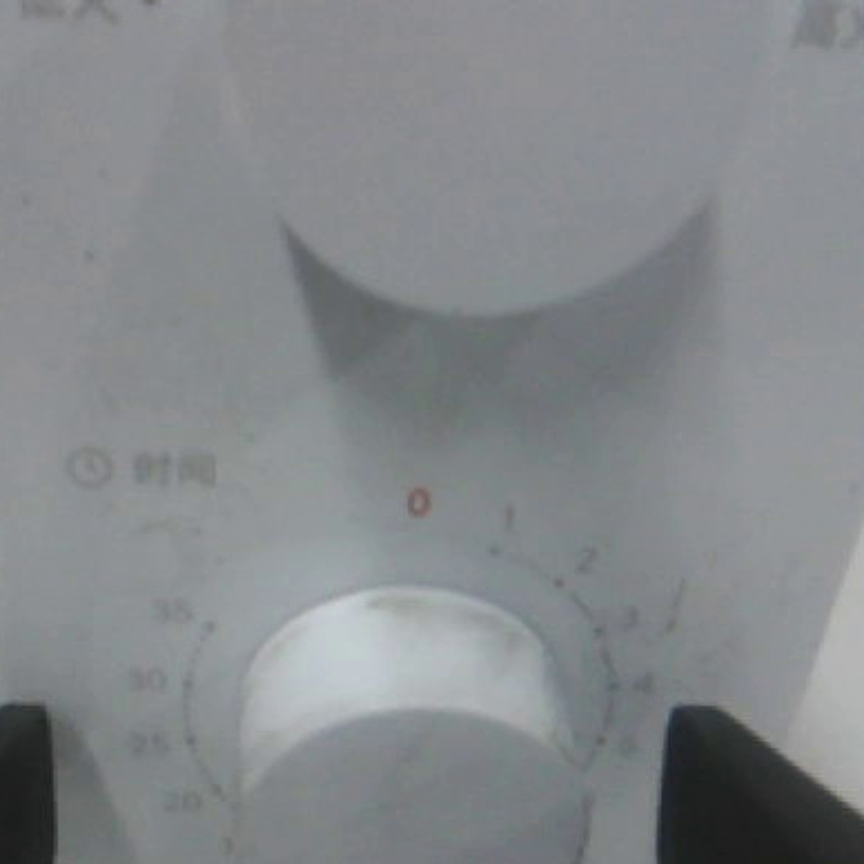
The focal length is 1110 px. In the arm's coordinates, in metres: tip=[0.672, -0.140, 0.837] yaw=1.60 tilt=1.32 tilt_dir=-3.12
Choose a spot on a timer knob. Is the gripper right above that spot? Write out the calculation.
Timer knob: at (404, 715)
Going straight down, the gripper lands at: (363, 781)
Gap right in the picture ≈ 0.003 m
Gap up in the picture ≈ -0.006 m, ignoring height (the point only appears above the landing spot because of the viewpoint)
Picture right, in the arm's axes = (cos(yaw), sin(yaw)) = (cos(1.60), sin(1.60)) = (-0.029, 1.000)
Picture up, in the arm's axes = (-sin(yaw), cos(yaw)) = (-1.000, -0.029)
Move = gap right × picture right + gap up × picture up = 0.003 × (-0.029, 1.000) + (-0.006) × (-1.000, -0.029) = (0.006, 0.003) m
New position = tip + move = (0.672, -0.140) + (0.006, 0.003) = (0.678, -0.137) m
Distance to move = √(0.006² + 0.003²) = 0.007 m
Lined up (within 0.02 m)? 0.007 < 0.02, so yes
